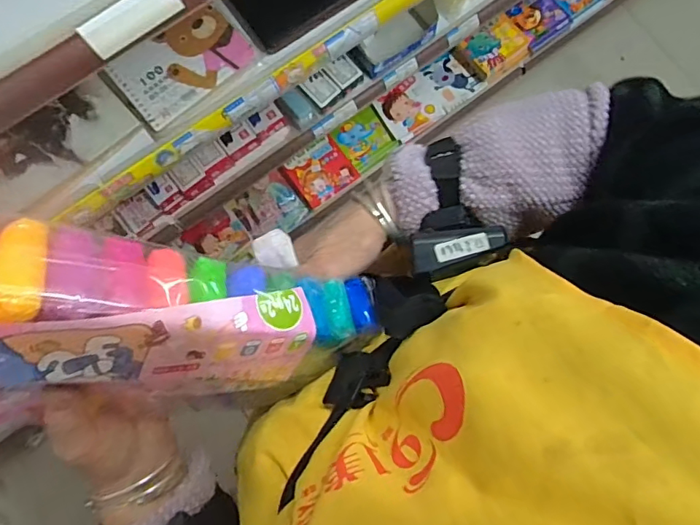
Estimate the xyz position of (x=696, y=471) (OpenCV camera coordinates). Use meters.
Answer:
(0.110, 0.066, 0.160)

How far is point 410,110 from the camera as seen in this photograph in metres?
1.268

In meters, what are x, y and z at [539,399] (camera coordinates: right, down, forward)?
(0.075, 0.054, 0.201)

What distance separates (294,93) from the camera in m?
0.933

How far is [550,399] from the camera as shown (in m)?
0.199

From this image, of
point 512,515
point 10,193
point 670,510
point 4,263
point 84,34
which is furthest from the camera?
point 10,193

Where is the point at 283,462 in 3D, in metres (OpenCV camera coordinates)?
(-0.041, 0.123, 0.330)

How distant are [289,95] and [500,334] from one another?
80.1 centimetres

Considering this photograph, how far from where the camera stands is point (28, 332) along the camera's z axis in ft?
0.742

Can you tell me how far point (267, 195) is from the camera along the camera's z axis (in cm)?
130.2

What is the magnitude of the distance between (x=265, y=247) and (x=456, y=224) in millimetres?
144

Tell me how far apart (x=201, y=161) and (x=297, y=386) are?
627 mm

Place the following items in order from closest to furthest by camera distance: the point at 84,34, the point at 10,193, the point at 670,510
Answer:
the point at 670,510, the point at 84,34, the point at 10,193

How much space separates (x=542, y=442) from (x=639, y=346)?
0.169 ft

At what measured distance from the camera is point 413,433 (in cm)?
25.6

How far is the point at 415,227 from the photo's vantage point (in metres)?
0.373

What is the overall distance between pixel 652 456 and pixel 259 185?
120.5cm

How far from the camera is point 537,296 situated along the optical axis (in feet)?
0.778

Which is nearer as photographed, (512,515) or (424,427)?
(512,515)

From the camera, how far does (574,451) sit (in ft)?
0.594

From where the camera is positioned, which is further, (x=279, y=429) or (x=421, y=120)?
(x=421, y=120)

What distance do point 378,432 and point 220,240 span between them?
1.015 metres

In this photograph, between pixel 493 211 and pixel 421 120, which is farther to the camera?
pixel 421 120
